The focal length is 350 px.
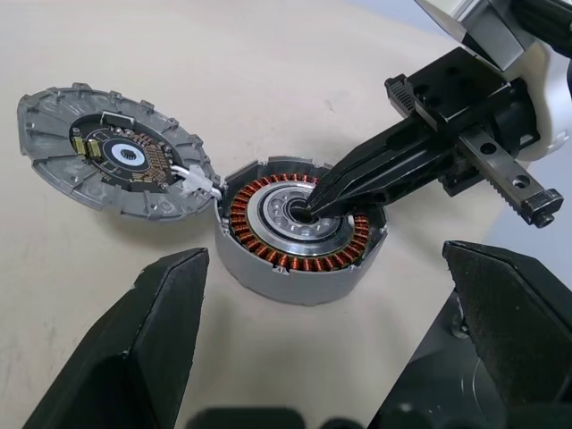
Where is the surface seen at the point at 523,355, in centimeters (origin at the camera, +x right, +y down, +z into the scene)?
(4.7, 2.7, 6.9)

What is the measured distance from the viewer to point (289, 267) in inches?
6.41

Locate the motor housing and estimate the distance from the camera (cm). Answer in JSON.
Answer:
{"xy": [299, 230], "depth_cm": 17.3}

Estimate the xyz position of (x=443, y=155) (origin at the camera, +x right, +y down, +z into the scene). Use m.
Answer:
(0.069, -0.027, 0.156)

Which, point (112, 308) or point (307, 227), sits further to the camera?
point (307, 227)

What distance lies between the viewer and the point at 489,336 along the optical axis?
0.266 ft

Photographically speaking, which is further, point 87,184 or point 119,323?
point 87,184

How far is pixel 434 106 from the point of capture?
14.7 centimetres

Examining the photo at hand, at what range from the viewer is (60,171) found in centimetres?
12.8

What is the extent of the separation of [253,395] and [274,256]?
0.192 feet

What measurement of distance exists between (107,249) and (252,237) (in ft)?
0.243

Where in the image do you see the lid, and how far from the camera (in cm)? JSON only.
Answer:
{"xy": [115, 163], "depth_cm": 15.0}

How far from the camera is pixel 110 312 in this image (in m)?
0.069

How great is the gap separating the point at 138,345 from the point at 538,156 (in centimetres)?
17.4

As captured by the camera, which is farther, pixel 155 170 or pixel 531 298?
pixel 155 170

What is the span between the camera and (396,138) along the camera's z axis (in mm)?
166

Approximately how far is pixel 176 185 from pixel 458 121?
124 millimetres

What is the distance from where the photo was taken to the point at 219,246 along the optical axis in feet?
0.580

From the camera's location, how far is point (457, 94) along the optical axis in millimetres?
144
